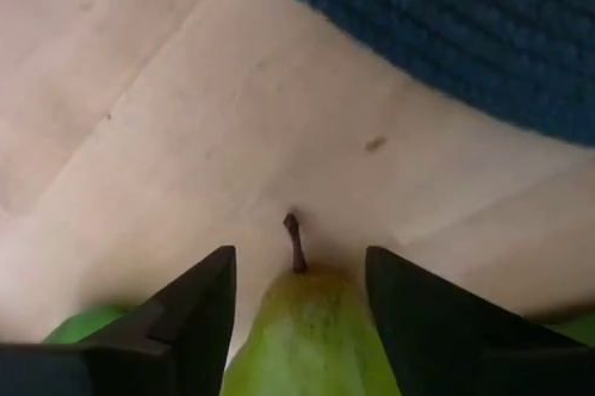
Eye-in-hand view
Operator: What horizontal-and-vertical displacement aligns the gripper with the green pear near 305,338?
Robot: 0.2 cm to the right and 2.0 cm down
